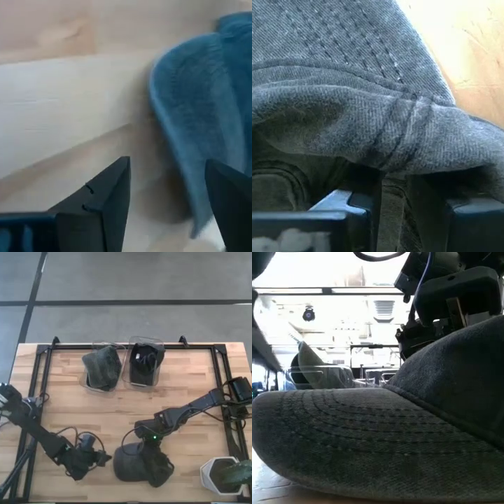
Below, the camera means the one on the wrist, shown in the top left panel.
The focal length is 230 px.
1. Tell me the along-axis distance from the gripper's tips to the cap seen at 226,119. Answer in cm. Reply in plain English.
Looks like 7.9 cm.
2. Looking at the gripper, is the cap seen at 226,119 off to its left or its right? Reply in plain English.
Right, I think.
